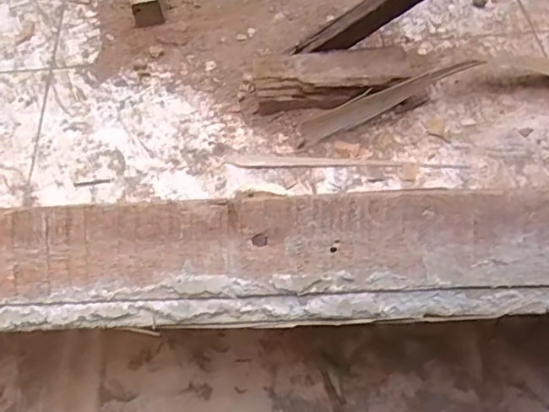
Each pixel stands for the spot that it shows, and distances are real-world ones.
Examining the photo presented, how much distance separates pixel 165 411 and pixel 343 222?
0.417m

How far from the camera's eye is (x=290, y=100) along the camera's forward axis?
804mm

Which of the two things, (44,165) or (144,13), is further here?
(144,13)

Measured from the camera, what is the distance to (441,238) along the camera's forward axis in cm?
29.5

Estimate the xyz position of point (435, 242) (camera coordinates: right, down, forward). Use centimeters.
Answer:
(8.6, 2.0, 29.5)

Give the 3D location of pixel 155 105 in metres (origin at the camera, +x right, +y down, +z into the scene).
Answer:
(-0.182, -0.155, 0.849)

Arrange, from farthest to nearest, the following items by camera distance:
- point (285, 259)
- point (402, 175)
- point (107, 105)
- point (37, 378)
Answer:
point (107, 105) → point (402, 175) → point (37, 378) → point (285, 259)

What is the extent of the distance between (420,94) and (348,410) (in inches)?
18.21

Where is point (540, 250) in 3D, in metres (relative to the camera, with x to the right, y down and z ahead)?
(0.141, 0.023, 0.293)

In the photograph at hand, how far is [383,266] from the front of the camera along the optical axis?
29.6 cm

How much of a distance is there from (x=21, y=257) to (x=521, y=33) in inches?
34.52

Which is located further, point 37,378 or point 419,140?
point 419,140

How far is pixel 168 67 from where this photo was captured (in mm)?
890

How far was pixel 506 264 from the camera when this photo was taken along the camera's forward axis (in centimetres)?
29.4

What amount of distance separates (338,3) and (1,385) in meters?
0.767

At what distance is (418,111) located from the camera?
0.820 metres

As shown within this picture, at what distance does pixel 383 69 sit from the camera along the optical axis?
789mm

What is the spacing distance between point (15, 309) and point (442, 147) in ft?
2.084

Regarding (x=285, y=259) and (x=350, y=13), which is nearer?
(x=285, y=259)

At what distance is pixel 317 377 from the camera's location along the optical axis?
62.3 centimetres

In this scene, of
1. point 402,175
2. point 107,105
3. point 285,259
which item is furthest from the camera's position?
point 107,105

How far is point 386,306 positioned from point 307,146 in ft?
1.714

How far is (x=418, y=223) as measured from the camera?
0.965 ft
